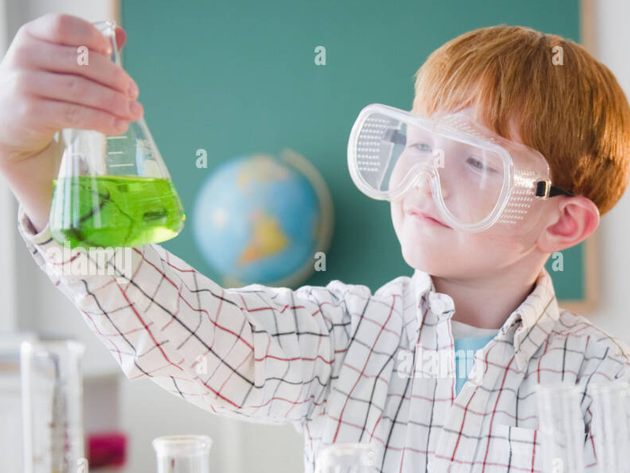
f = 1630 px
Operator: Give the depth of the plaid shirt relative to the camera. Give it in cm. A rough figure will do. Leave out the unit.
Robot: 137
